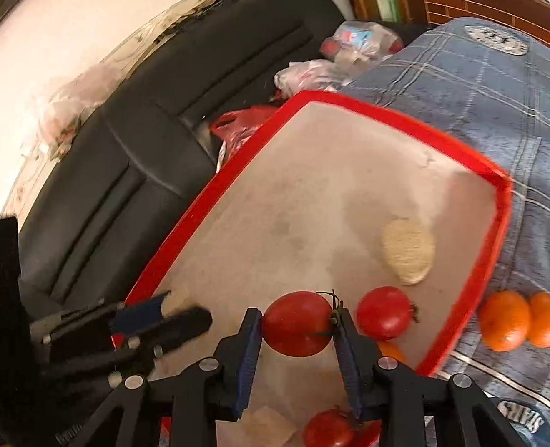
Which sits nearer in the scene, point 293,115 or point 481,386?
point 481,386

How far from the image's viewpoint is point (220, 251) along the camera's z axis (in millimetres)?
209

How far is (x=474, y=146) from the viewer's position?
160mm

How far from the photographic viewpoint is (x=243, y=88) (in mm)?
794

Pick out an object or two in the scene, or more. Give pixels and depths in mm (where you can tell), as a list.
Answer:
- black sofa [130,137]: 681 mm
- tabletop [539,100]
- loose red tomato [383,311]: 122 mm
- large red tomato [297,324]: 100 mm
- orange fruit [391,349]: 114 mm
- small red tomato [328,431]: 103 mm

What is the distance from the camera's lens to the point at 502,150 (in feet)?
0.488

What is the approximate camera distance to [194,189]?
2.633 ft

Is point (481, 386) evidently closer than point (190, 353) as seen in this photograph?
Yes

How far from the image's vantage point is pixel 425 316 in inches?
5.17

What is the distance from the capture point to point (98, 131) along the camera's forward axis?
64.2 centimetres

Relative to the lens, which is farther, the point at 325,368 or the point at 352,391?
the point at 325,368

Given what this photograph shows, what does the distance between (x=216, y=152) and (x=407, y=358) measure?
0.799 meters

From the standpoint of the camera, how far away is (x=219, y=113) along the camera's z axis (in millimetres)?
789

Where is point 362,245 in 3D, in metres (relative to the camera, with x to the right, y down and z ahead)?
(0.060, 0.015, 0.169)

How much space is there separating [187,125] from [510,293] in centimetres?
85.3

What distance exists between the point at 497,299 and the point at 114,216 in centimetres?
92.6

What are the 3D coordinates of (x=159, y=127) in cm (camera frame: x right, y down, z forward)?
(-36.4, -30.6, 71.4)

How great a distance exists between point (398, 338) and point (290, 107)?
21.2 cm
